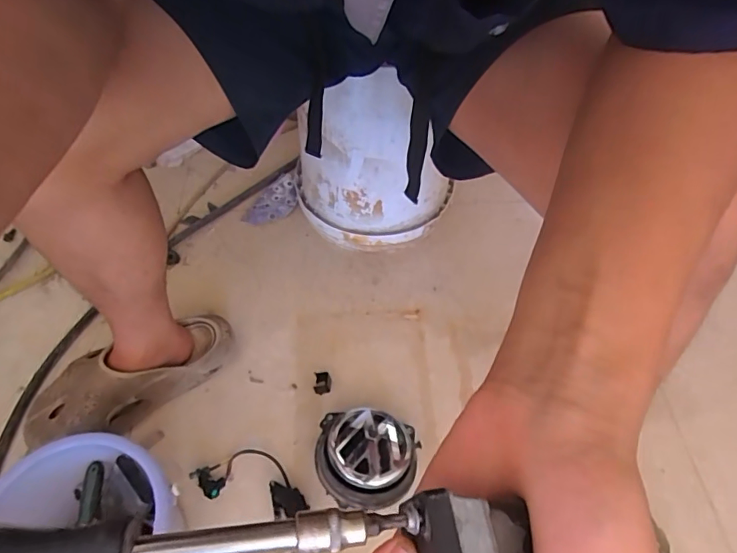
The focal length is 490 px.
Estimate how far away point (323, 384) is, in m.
0.748
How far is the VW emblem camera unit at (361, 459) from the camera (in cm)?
65.6
